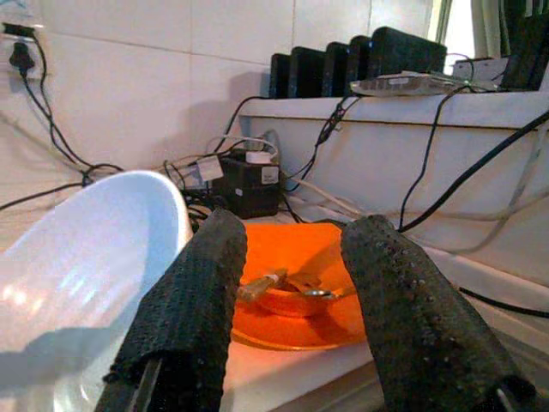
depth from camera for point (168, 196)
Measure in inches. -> 6.9 inches
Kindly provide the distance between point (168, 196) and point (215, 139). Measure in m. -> 0.676 metres
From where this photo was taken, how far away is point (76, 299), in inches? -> 8.7 inches
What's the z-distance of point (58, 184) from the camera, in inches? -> 26.6 inches
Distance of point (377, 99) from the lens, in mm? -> 495 millimetres
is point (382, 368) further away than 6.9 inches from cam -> no
